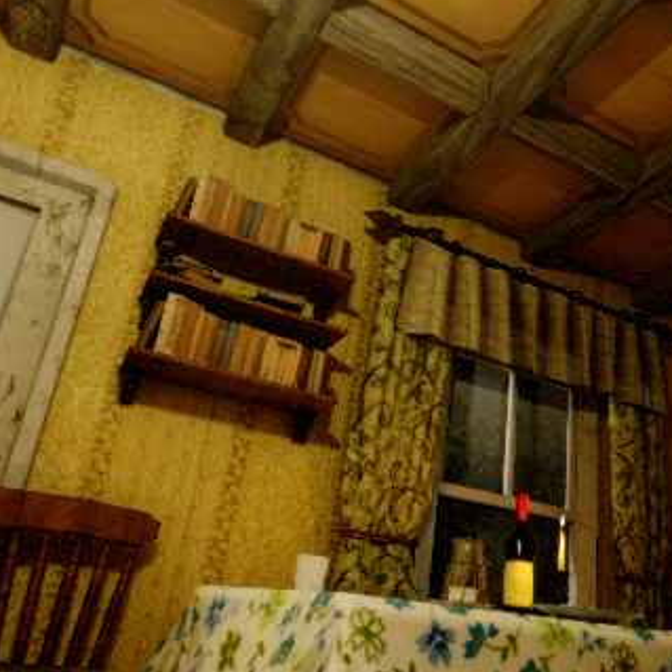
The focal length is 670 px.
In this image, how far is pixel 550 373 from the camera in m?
3.27

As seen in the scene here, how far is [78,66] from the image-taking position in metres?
3.03

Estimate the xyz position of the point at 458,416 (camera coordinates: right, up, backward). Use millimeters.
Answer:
(625, -406, -3290)

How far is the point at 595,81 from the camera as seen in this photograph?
2632mm

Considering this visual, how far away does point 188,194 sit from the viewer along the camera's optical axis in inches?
110

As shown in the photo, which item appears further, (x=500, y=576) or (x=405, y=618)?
(x=500, y=576)

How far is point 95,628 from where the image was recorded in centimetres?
239

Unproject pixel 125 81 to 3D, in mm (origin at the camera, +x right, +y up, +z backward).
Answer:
(-861, 1071, -3090)

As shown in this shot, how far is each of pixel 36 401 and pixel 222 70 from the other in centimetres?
154

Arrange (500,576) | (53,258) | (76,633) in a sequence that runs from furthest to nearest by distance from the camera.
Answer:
(500,576) > (53,258) > (76,633)

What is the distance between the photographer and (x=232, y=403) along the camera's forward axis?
282cm

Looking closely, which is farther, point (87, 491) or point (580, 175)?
point (580, 175)

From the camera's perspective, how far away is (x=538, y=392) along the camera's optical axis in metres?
3.53

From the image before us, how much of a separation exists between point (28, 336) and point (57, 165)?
681 mm

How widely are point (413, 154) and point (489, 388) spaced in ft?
4.02

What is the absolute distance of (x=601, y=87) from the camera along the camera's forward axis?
265 centimetres

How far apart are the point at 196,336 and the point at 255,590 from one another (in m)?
1.19

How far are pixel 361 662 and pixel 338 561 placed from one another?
1461 millimetres

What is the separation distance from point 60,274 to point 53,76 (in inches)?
33.6

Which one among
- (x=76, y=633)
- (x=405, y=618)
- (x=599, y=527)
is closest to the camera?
(x=405, y=618)

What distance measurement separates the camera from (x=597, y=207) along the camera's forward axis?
125 inches

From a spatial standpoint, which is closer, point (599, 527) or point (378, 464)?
point (378, 464)

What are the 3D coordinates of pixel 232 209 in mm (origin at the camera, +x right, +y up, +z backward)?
(-388, 497, -2822)
